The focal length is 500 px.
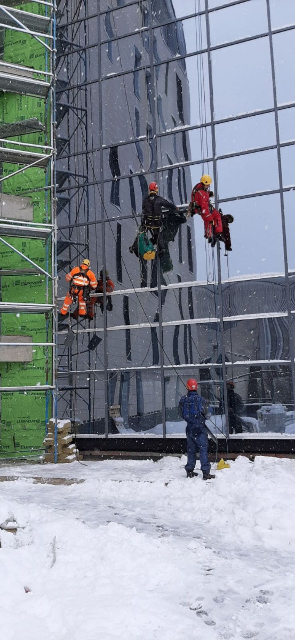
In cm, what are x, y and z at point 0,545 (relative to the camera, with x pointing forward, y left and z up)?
(517, 152, -234)

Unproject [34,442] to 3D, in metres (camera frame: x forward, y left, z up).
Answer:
(13.09, 2.97, -3.23)

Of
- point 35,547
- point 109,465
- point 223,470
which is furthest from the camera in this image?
point 109,465

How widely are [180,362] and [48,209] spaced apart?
5794mm

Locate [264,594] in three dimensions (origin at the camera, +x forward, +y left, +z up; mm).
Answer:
(4500, -1059, -2482)

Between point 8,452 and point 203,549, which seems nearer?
point 203,549

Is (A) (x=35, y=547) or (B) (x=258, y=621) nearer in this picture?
(B) (x=258, y=621)

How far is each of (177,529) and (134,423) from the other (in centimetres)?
653

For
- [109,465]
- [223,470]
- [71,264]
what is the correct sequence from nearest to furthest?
[223,470] → [109,465] → [71,264]

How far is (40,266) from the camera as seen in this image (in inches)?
547

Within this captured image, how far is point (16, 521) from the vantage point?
18.2ft

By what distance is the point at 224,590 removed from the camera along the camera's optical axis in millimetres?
4609

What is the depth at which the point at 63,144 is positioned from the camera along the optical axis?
1495 cm

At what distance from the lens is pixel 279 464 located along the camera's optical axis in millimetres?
10406

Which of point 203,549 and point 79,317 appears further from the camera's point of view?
point 79,317

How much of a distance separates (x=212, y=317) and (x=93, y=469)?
4.61 metres

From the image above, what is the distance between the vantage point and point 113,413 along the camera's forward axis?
42.9 feet

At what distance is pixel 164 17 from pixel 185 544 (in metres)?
13.6

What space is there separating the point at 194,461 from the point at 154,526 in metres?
2.92

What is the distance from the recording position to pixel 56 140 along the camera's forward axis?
1491 cm

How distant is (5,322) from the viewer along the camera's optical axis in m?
13.6

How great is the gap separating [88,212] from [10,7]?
668 centimetres

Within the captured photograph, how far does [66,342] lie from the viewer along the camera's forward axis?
12.7 meters
